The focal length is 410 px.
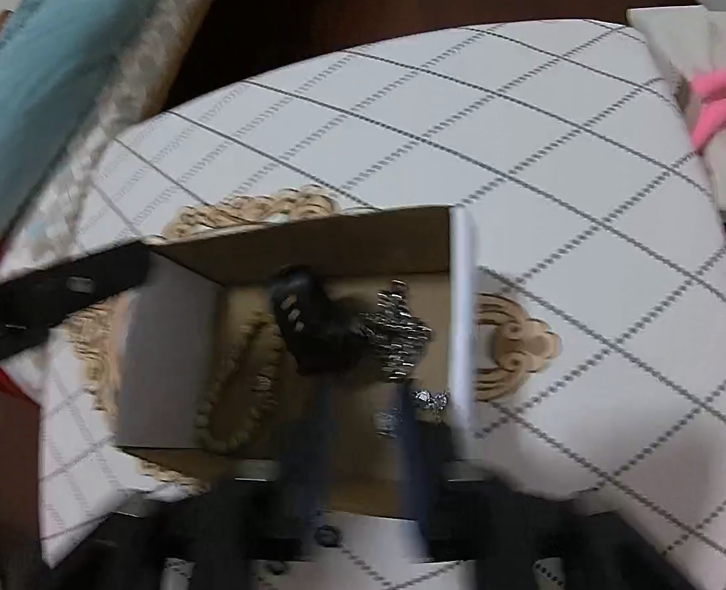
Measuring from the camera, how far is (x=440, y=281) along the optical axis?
0.221m

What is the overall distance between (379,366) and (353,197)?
109 mm

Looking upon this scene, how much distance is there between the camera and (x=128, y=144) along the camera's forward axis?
0.387 metres

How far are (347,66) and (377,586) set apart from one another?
1.188 feet

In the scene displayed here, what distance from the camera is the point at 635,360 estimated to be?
175 mm

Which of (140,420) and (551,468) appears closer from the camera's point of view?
(551,468)

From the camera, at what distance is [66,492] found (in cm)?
28.5

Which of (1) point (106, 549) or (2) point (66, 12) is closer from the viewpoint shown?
(1) point (106, 549)

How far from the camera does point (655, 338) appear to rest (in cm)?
17.4

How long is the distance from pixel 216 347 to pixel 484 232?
0.183 m

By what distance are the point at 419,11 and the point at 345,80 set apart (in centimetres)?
85.8

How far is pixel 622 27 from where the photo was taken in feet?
0.734

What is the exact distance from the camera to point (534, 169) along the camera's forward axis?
0.223 metres

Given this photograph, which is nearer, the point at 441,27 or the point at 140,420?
the point at 140,420

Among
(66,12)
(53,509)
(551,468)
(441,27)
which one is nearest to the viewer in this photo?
(551,468)

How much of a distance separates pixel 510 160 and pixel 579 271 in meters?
0.079

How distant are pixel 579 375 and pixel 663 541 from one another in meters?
0.106

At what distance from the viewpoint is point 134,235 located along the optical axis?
1.091 feet

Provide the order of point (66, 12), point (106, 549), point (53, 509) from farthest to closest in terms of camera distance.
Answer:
point (66, 12) > point (53, 509) > point (106, 549)

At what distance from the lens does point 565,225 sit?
208 millimetres

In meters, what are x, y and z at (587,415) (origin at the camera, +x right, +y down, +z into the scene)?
(0.111, 0.060, 0.178)

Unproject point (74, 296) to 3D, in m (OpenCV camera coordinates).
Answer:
(-0.093, 0.001, 0.111)

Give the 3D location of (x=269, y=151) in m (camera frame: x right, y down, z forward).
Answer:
(-0.071, -0.109, 0.299)
